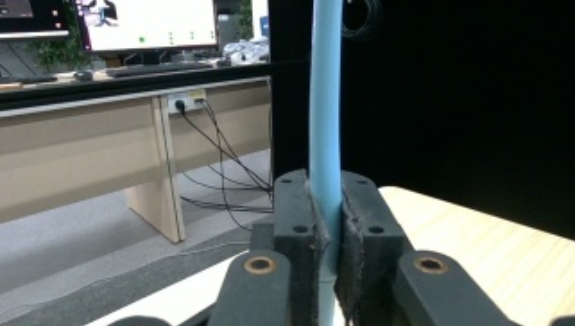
In this picture, how far from the camera is the point at (187,34) (meters)? Reply in plain English.
Maybe 1.83 metres.
Depth reading at the point at (237,239) (meters)? Reply in plain English.
About 1.77 metres from the camera.
What distance separates the point at (194,42) from the camera (meters)? Reply in plain English.
That's 1.86 metres.
